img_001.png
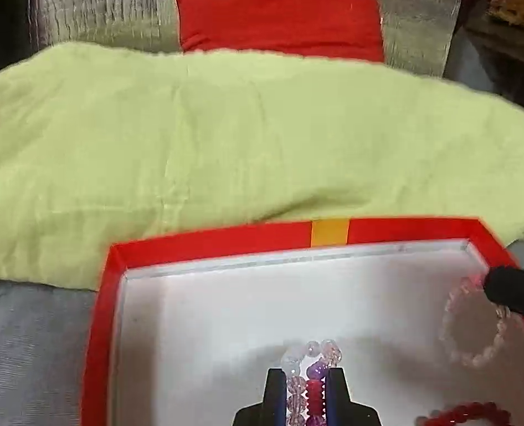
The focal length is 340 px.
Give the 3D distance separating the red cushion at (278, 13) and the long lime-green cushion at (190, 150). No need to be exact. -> 532 millimeters
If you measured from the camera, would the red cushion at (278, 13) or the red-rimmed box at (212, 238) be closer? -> the red-rimmed box
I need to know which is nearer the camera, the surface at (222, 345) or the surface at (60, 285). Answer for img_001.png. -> the surface at (222, 345)
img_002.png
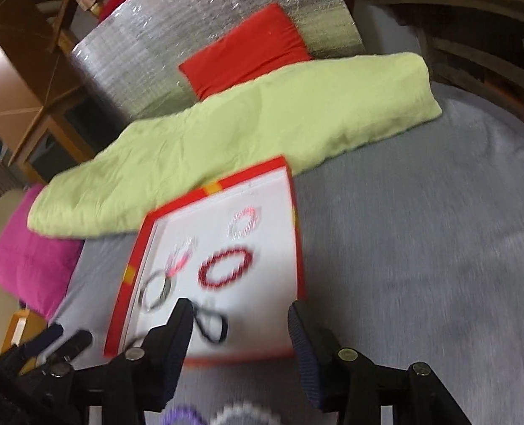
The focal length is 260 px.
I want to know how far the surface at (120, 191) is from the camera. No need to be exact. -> 427 millimeters
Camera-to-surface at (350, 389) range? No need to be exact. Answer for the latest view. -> 59 millimeters
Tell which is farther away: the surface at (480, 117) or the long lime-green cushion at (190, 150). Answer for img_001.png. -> the surface at (480, 117)
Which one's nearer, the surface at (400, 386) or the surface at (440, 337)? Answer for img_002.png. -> the surface at (400, 386)
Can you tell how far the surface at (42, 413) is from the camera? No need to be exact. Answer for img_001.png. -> 137 millimeters
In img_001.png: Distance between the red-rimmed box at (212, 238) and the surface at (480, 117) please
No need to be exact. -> 282 millimeters
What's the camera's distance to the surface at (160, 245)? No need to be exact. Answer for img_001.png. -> 199 millimeters
